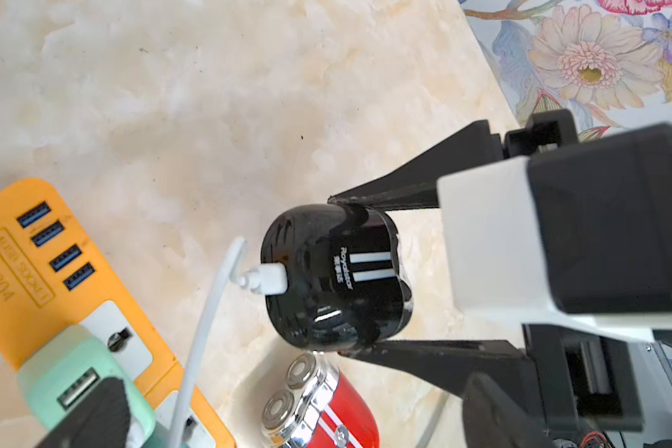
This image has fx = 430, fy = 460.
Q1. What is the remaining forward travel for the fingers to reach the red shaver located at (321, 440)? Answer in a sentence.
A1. Ignoring sideways offset, the red shaver located at (321, 440) is ahead of the fingertips along the gripper's axis by 7.6 centimetres.

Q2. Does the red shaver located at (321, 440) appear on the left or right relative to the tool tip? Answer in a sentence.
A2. For alignment with the red shaver located at (321, 440), the direction of travel is right.

